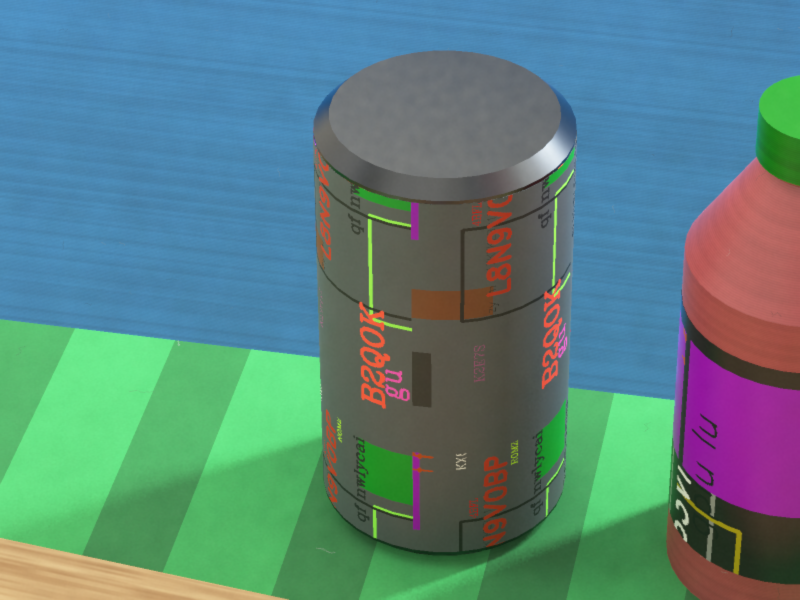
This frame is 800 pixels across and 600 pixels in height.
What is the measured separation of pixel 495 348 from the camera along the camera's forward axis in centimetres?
73.8

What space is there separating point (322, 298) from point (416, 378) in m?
0.03

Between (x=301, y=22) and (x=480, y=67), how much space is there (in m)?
0.35

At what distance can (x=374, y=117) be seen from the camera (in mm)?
731

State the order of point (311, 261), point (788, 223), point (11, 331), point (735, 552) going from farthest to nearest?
point (311, 261) > point (11, 331) > point (735, 552) > point (788, 223)

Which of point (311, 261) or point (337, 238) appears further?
point (311, 261)

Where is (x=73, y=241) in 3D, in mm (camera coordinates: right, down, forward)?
(-131, -23, 1178)

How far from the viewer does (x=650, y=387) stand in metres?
1.16

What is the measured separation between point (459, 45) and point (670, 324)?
14.4cm

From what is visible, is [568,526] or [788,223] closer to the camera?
[788,223]

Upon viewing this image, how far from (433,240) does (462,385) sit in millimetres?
46

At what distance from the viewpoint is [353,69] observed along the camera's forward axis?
110.2 cm

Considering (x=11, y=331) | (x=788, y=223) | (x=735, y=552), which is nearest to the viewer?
(x=788, y=223)

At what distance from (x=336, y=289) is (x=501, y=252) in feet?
0.15

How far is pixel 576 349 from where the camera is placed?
115.9 centimetres

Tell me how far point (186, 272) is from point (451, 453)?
1.424 feet

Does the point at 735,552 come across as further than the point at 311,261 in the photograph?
No

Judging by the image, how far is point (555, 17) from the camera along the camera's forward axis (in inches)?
42.13

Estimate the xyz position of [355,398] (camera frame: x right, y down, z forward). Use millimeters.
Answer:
(-11, 25, 757)

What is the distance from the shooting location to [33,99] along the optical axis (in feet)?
3.74

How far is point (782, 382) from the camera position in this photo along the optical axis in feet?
2.34

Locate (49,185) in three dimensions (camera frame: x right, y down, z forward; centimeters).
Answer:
(-13.9, -4.5, 116.3)

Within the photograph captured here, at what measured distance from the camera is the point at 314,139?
731 millimetres
